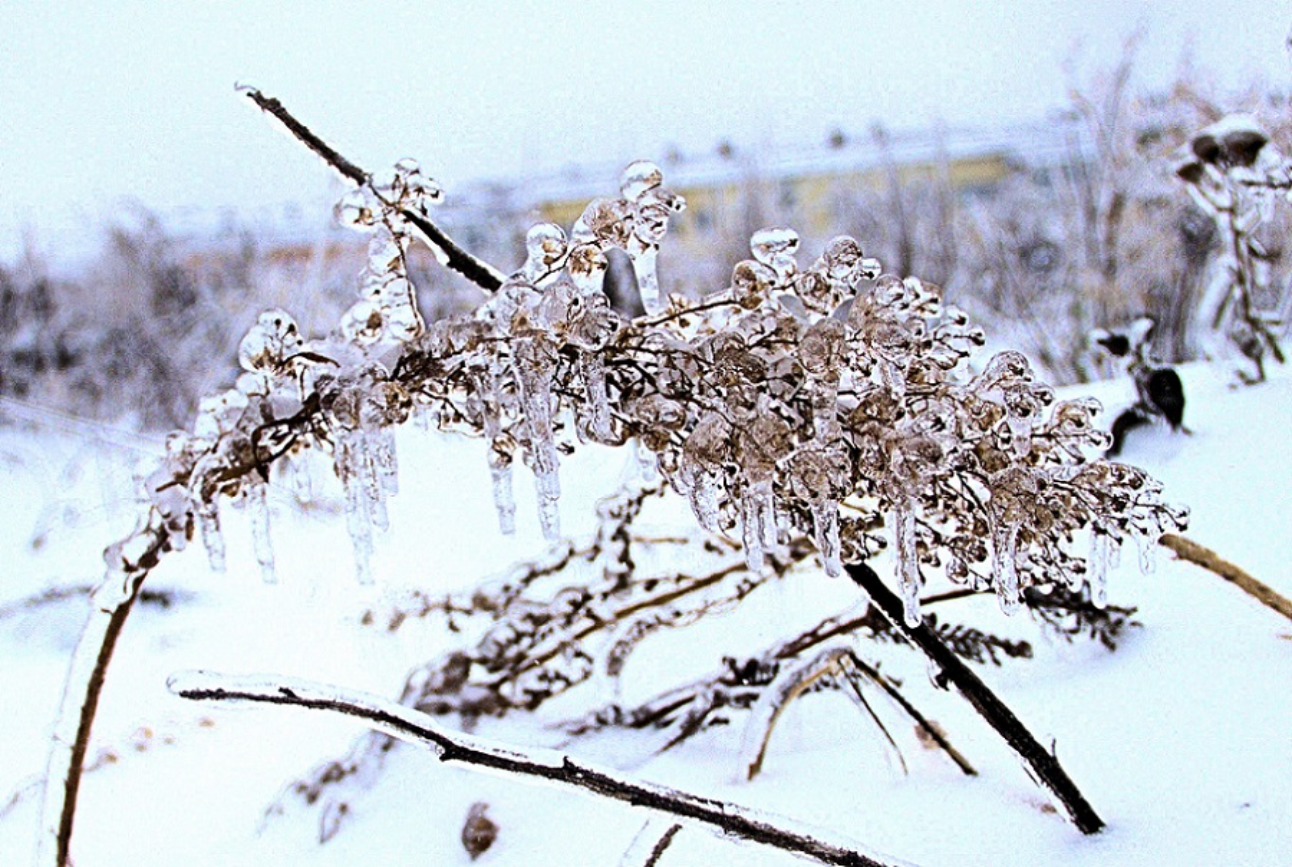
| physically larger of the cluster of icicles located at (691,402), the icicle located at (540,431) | The cluster of icicles |
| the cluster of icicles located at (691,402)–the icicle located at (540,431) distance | 3.9cm |
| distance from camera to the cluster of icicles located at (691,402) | 38.2cm |
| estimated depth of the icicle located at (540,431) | 38.6cm |
